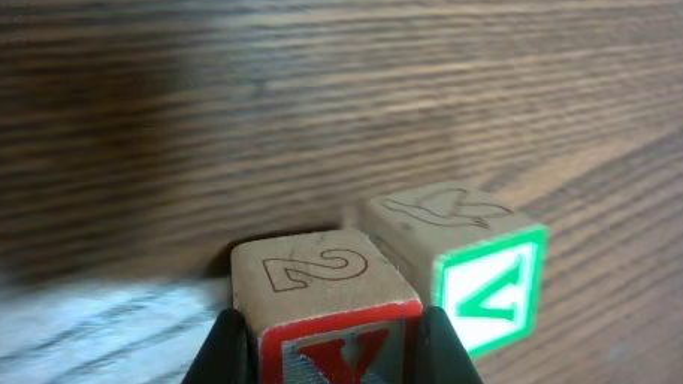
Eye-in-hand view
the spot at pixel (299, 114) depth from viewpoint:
0.104 metres
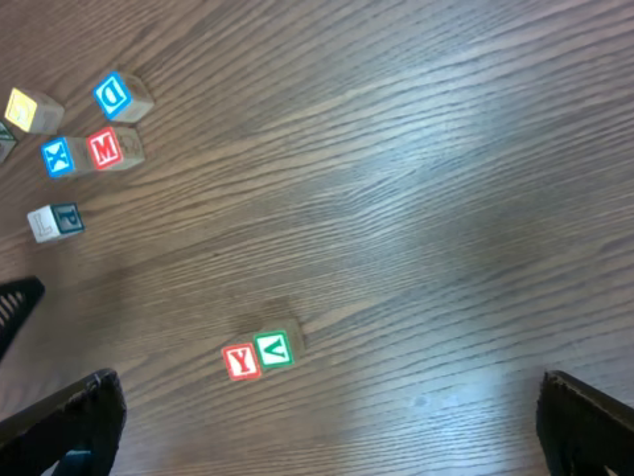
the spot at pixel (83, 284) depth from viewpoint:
0.441 metres
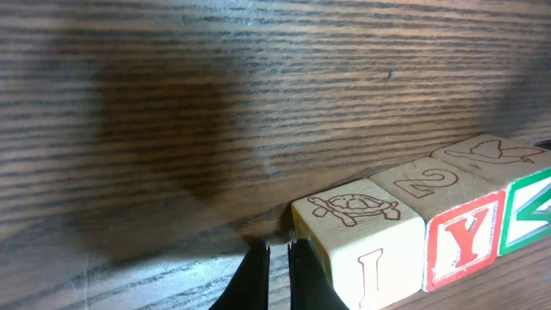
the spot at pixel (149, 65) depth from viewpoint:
0.072 metres
